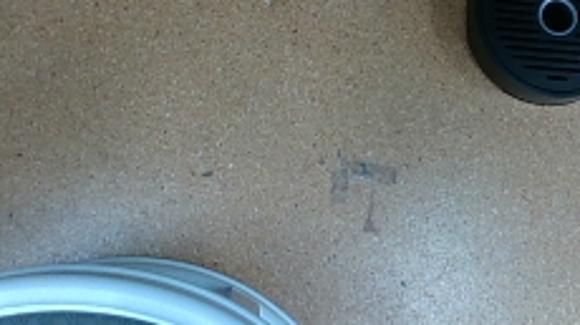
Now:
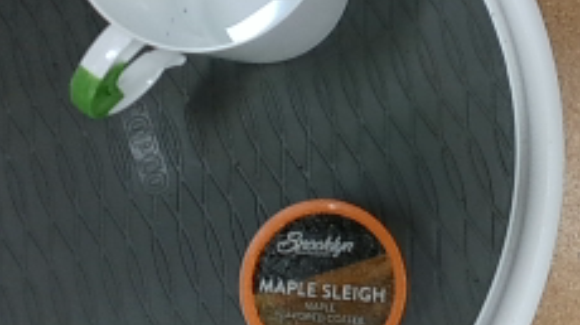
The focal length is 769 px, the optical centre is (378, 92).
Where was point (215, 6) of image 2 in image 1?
out of view
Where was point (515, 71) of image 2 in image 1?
out of view
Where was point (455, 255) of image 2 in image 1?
out of view
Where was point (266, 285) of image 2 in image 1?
out of view
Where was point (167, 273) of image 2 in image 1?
out of view
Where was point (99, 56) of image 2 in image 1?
out of view
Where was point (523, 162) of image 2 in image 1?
out of view
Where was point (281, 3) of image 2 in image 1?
out of view
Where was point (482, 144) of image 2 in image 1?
out of view
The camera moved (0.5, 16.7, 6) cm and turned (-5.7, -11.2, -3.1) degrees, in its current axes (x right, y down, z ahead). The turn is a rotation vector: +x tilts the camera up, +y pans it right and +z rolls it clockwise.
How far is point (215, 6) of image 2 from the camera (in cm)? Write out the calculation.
Same point in image 1: out of view, so can't triangulate
Estimated depth: about 27.8 cm
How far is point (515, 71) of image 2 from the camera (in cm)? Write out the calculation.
Same point in image 1: out of view, so can't triangulate
Estimated depth: about 27.4 cm
